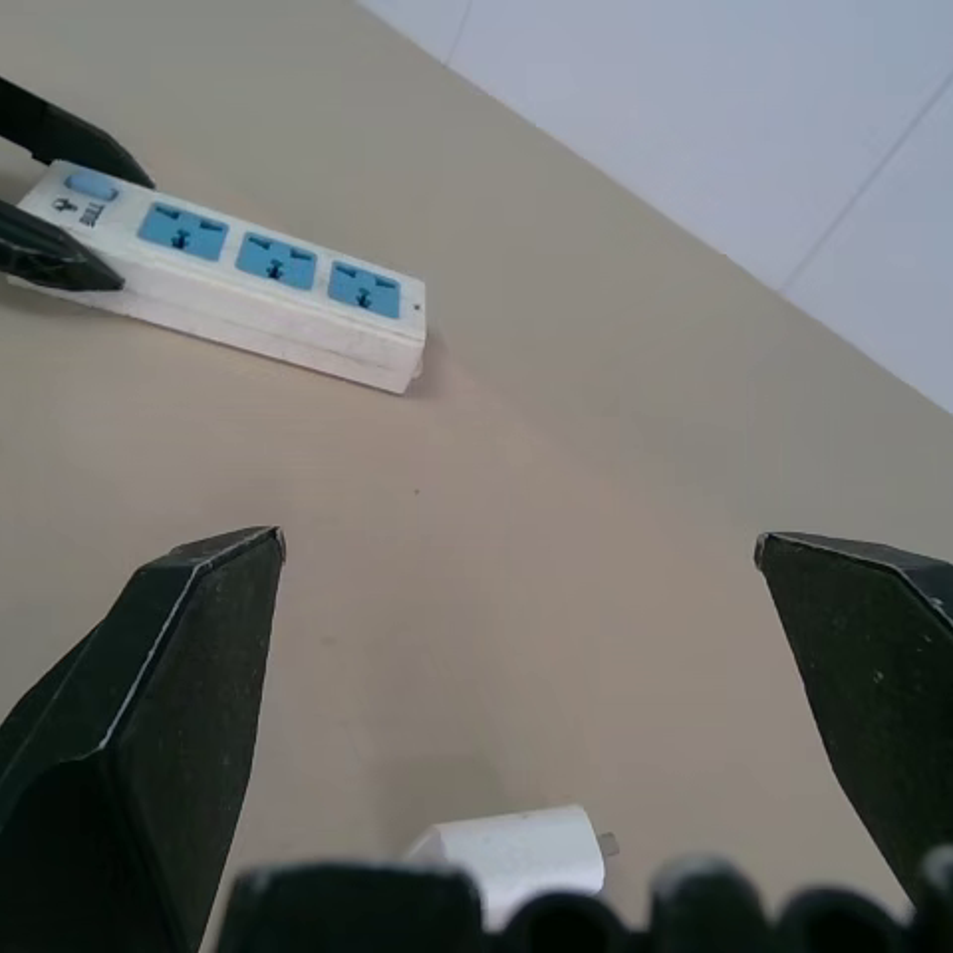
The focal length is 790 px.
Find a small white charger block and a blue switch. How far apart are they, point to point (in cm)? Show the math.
Small white charger block: pixel (215, 276), depth ≈ 33.7 cm
Blue switch: pixel (90, 183), depth ≈ 34.3 cm
Offset in the image plane ≈ 7.2 cm
Depth offset = 34.3 - 33.7 = 0.6 cm
Distance = √(offset in the image plane² + depth offset²) = √(7.2² + 0.6²) = 7.2 cm
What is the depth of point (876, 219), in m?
0.613
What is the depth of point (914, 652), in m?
0.072
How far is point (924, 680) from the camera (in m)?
0.070
